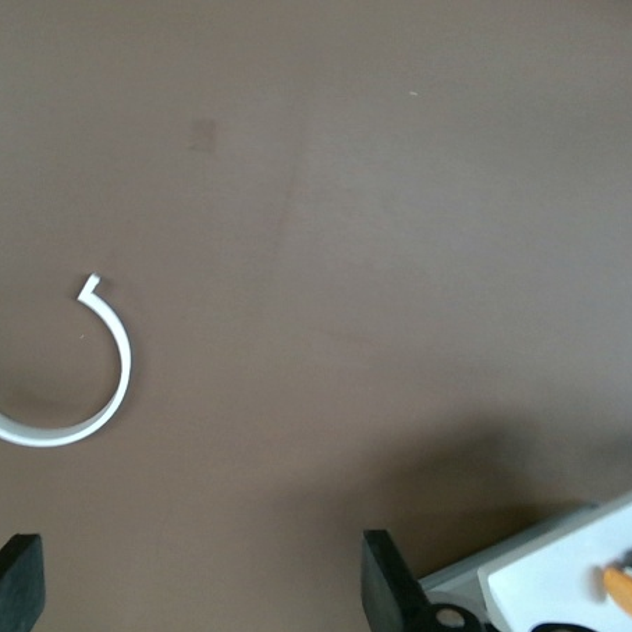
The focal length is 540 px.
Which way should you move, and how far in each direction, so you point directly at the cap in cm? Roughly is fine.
30 cm right and 15 cm down should do it.
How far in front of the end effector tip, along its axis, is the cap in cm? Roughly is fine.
23 cm in the pointing direction.
